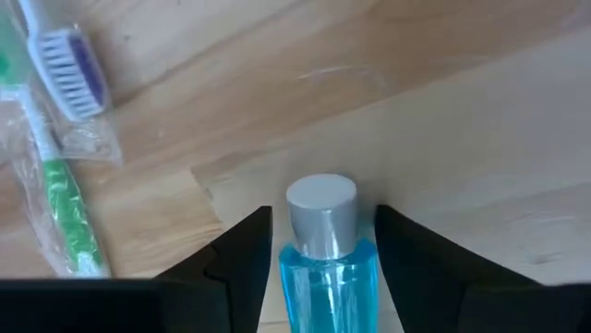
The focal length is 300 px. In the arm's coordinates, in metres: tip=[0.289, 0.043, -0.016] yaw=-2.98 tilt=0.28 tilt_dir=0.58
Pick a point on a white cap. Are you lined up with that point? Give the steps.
White cap: pixel (323, 193)
Going straight down, the gripper lands at: (324, 219)
Offset right in the picture ≈ 0.001 m
Offset up in the picture ≈ 0.017 m
Picture right, in the arm's axes = (cos(yaw), sin(yaw)) = (cos(-2.98), sin(-2.98)) = (-0.987, -0.161)
Picture up, in the arm's axes = (-sin(yaw), cos(yaw)) = (0.161, -0.987)
Move = offset right × picture right + offset up × picture up = 0.001 × (-0.987, -0.161) + 0.017 × (0.161, -0.987) = (0.002, -0.017) m
New position = tip + move = (0.289, 0.043) + (0.002, -0.017) = (0.291, 0.026) m
Length of the move = √(0.002² + (-0.017)²) = 0.017 m
Lined up (within 0.02 m)? 0.017 < 0.02, so yes
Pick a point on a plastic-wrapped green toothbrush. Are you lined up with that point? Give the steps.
Plastic-wrapped green toothbrush: pixel (87, 265)
Going straight down, the gripper lands at: (324, 219)
Offset right in the picture ≈ -0.119 m
Offset up in the picture ≈ -0.047 m
Picture right, in the arm's axes = (cos(yaw), sin(yaw)) = (cos(-2.98), sin(-2.98)) = (-0.987, -0.161)
Picture up, in the arm's axes = (-sin(yaw), cos(yaw)) = (0.161, -0.987)
Move = offset right × picture right + offset up × picture up = -0.119 × (-0.987, -0.161) + (-0.047) × (0.161, -0.987) = (0.110, 0.066) m
New position = tip + move = (0.289, 0.043) + (0.110, 0.066) = (0.399, 0.109) m
Length of the move = √(0.110² + 0.066²) = 0.128 m
Lined up (within 0.02 m)? 0.128 ≥ 0.02, so no
